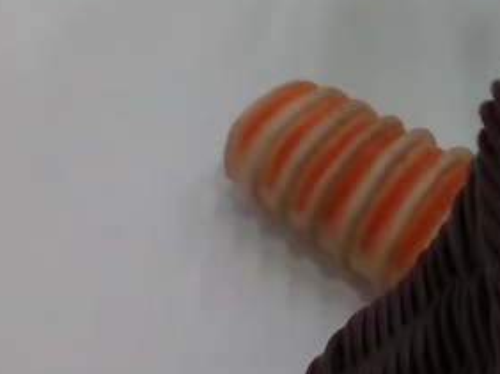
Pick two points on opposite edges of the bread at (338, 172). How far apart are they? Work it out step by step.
Actual span ≈ 6.6 cm
Endpoints: (300, 236), (375, 112)
Span in pixels = √((375 − 300)² + (236 − 112)²) = 145 px
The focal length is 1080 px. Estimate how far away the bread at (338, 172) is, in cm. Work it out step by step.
Distance = focal length × actual span ÷ span in pixels = 1080 × 6.6 ÷ 145 = 49.2 cm
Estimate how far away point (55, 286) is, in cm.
49.8
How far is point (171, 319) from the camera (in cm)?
47.7
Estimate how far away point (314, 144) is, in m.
0.47
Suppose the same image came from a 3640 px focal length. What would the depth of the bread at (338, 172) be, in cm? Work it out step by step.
Distance = focal length × actual span ÷ span in pixels = 3640 × 6.6 ÷ 145 = 165.7 cm
